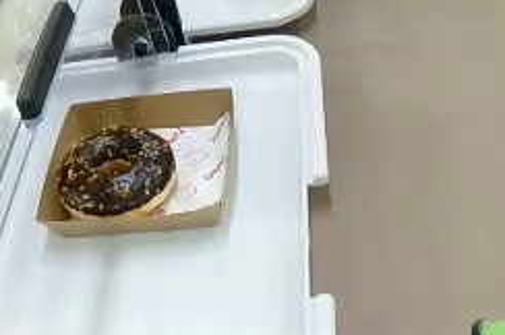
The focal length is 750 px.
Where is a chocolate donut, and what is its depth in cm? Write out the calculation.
Location: (116, 174)
Edges: (58, 172), (174, 172)
Span in the image = 174 - 58 = 116 px
Real span ≈ 9.1 cm
Distance = focal length · real span / span in the image = 750 · 9.1 / 116 = 58.8 cm
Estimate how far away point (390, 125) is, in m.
0.589
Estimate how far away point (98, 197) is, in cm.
55.4
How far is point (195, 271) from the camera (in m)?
0.518
